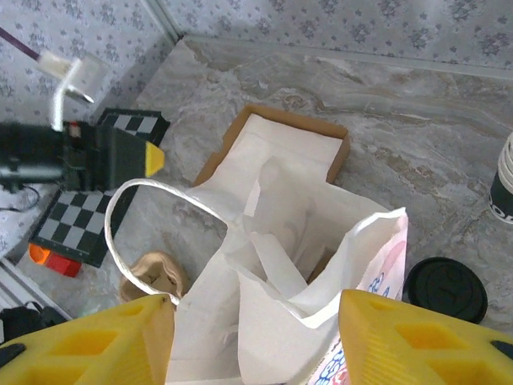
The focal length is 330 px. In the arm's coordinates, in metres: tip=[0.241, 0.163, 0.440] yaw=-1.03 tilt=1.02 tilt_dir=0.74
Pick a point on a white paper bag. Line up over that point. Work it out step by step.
White paper bag: pixel (297, 216)
Going straight down, the gripper lands at: (326, 346)
Offset right in the image ≈ -0.027 m
Offset up in the image ≈ 0.136 m
Image right, in the arm's axes = (cos(yaw), sin(yaw)) = (cos(-1.03), sin(-1.03)) = (0.515, -0.857)
Image up, in the arm's axes = (-sin(yaw), cos(yaw)) = (0.857, 0.515)
Move = offset right × image right + offset up × image up = -0.027 × (0.515, -0.857) + 0.136 × (0.857, 0.515) = (0.103, 0.093) m
Goal = tip + move = (0.241, 0.163) + (0.103, 0.093) = (0.344, 0.256) m
Distance to move = √(0.103² + 0.093²) = 0.139 m
Already lined up (within 0.02 m)? 0.139 ≥ 0.02, so no
